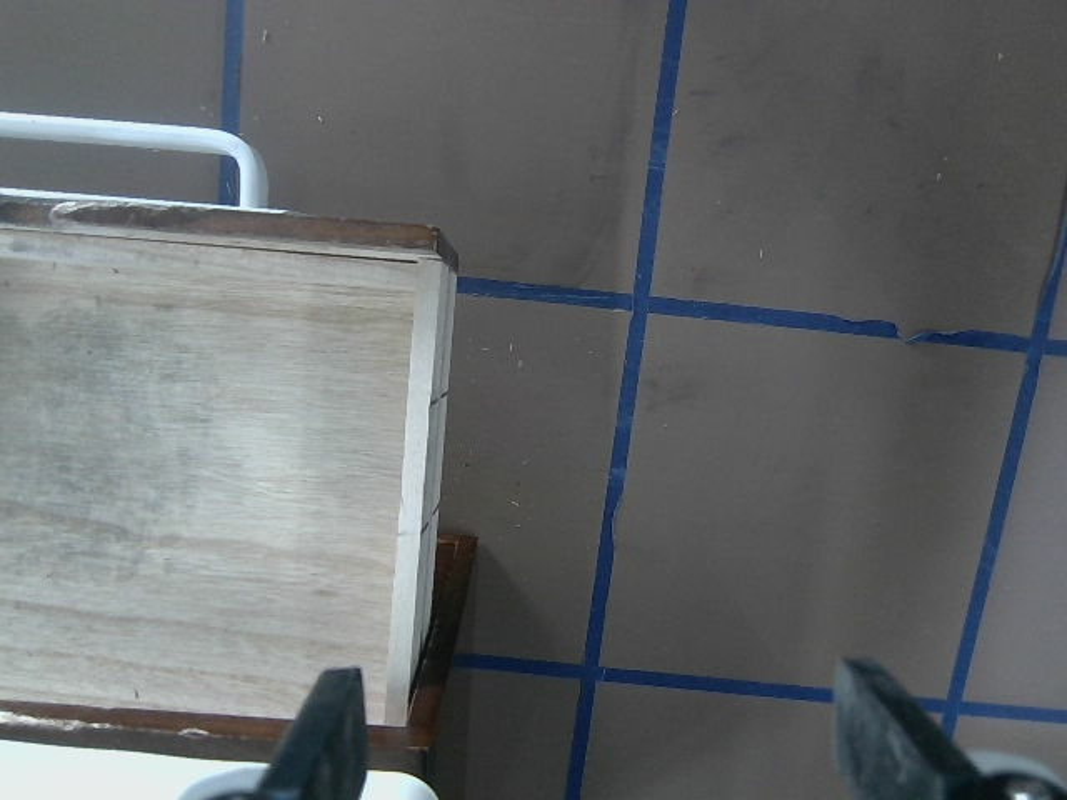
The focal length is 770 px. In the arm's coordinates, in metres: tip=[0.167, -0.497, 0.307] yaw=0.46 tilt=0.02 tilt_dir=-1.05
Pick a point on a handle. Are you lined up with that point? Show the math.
Handle: pixel (17, 125)
Spot straight below the gripper: (559, 432)
Gap right in the picture ≈ -0.214 m
Gap up in the picture ≈ 0.153 m
Picture right, in the arm's axes = (cos(yaw), sin(yaw)) = (cos(0.46), sin(0.46)) = (0.896, 0.444)
Picture up, in the arm's axes = (-sin(yaw), cos(yaw)) = (-0.444, 0.896)
Move = gap right × picture right + gap up × picture up = -0.214 × (0.896, 0.444) + 0.153 × (-0.444, 0.896) = (-0.260, 0.042) m
Goal = tip + move = (0.167, -0.497) + (-0.260, 0.042) = (-0.093, -0.455) m
Length of the move = √((-0.260)² + 0.042²) = 0.263 m
Lined up (within 0.02 m)? 0.263 ≥ 0.02, so no
